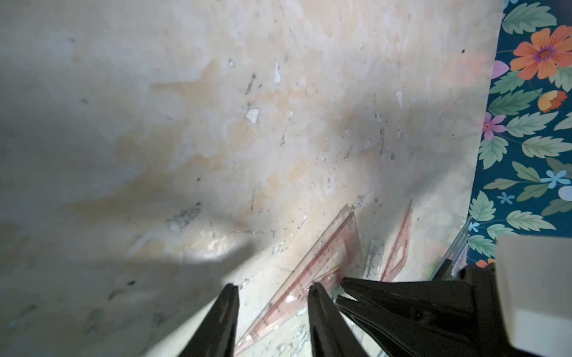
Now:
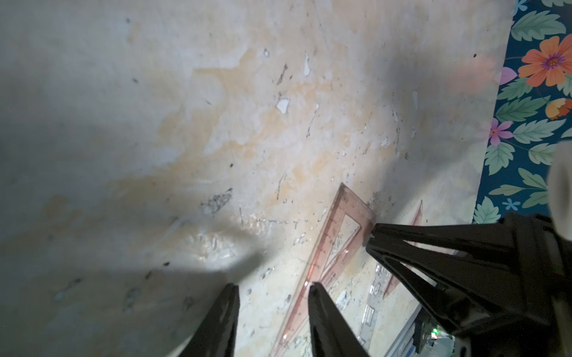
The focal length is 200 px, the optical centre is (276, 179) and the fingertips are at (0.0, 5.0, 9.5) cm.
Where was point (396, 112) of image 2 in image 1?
[379, 114]
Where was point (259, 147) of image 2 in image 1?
[228, 159]
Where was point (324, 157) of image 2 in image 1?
[301, 164]
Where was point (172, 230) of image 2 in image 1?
[136, 248]
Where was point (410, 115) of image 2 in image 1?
[395, 115]
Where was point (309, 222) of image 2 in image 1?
[288, 230]
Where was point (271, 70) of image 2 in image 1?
[238, 81]
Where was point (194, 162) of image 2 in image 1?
[156, 179]
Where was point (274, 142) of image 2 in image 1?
[245, 153]
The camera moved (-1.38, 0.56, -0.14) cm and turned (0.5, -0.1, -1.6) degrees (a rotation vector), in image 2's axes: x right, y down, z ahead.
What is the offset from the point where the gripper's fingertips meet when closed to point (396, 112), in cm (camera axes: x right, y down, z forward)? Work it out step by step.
Same point in image 1: (379, 114)
Lens distortion: small
Without the rotation = (379, 114) rotated by (-0.5, 0.1, 1.6) degrees = (381, 119)
Parallax in x = 381 − 396 = -15 px
Pixels from centre = 381 − 276 = 105 px
Depth = (focal length × move right − pixels from centre × move ahead) ÷ parallax = (200 × (-1.38) − 105 × (-0.14)) ÷ (-15) = (-276 − (-14.7)) ÷ (-15) = -261.3 ÷ (-15) = 17.4 cm
Right of the camera ≈ 10.5 cm
Down from the camera ≈ -5.5 cm
From the fingertips = (right, down, depth) − fingertips = (10.5, -5.5, 17.4) − (0.0, 5.0, 9.5) = (10.5, -10.5, 7.9) cm
Between the fingers? no
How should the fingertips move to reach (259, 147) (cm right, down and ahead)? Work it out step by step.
Same point in image 1: (228, 159)
Lens distortion: small
Without the rotation = (228, 159) rotated by (-0.5, 0.1, 1.6) degrees = (229, 159)
Parallax in x = 229 − 259 = -30 px
Pixels from centre = 229 − 276 = -47 px
Depth = (focal length × move right − pixels from centre × move ahead) ÷ parallax = (200 × (-1.38) − (-47) × (-0.14)) ÷ (-30) = (-276 − 6.58) ÷ (-30) = -282.58 ÷ (-30) = 9.4 cm
Right of the camera = (x − centre x) × depth ÷ focal length = (259 − 276) × 9.4 ÷ 200 = -0.8 cm
Down from the camera = (y − centre y) × depth ÷ focal length = (147 − 179) × 9.4 ÷ 200 = -1.5 cm
From the fingertips = (right, down, depth) − fingertips = (-0.8, -1.5, 9.4) − (0.0, 5.0, 9.5) = (-0.8, -6.5, -0.1) cm
Between the fingers? no
